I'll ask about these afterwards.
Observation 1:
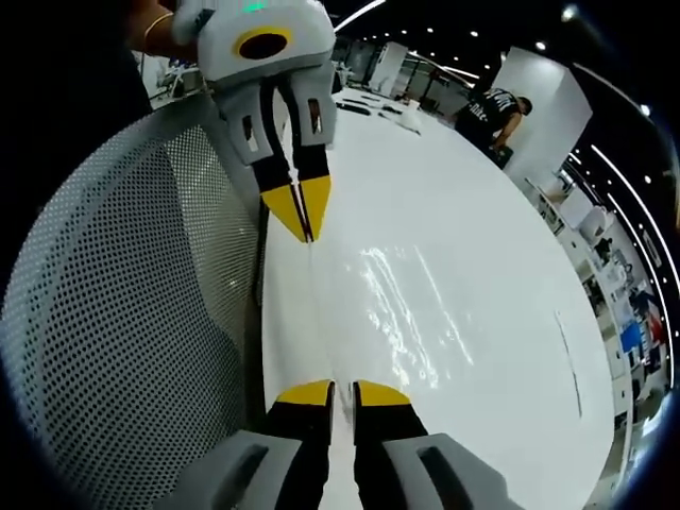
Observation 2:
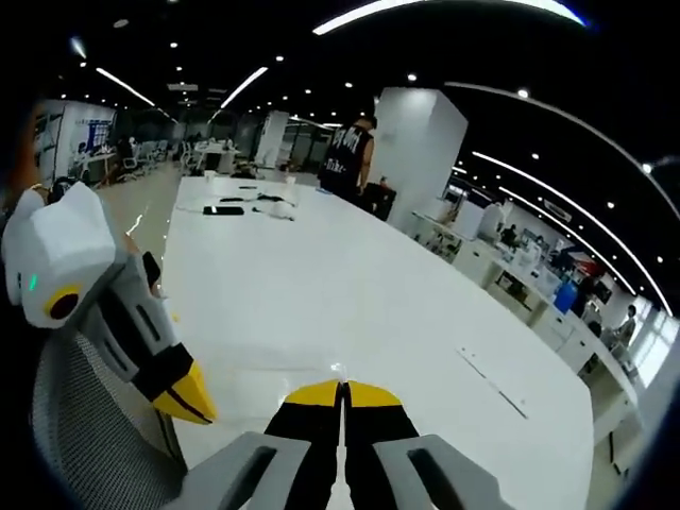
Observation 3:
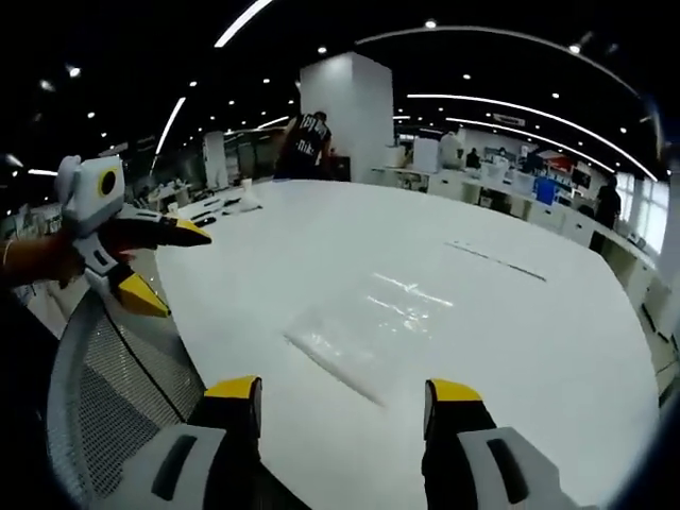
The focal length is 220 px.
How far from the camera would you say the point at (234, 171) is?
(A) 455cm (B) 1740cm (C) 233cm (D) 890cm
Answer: (A)
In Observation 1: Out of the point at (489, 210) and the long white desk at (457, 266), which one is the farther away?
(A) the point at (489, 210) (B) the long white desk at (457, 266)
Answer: (A)
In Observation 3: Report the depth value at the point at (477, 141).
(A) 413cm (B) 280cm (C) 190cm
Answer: (A)
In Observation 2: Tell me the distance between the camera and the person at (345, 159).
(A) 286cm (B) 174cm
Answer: (B)
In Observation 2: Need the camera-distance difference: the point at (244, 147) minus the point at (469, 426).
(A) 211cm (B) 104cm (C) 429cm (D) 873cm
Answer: (C)
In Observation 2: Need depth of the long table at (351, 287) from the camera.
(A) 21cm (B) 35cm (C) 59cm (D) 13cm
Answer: (C)
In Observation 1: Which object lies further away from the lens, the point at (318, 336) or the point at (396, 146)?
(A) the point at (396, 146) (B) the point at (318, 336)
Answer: (A)
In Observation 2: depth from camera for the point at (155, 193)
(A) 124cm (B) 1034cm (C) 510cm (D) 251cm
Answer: (D)
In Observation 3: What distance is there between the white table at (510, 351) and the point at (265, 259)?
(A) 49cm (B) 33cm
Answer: (A)
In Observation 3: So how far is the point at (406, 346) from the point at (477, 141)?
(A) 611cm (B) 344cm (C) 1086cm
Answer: (A)
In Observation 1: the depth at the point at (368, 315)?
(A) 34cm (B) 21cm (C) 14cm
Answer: (B)
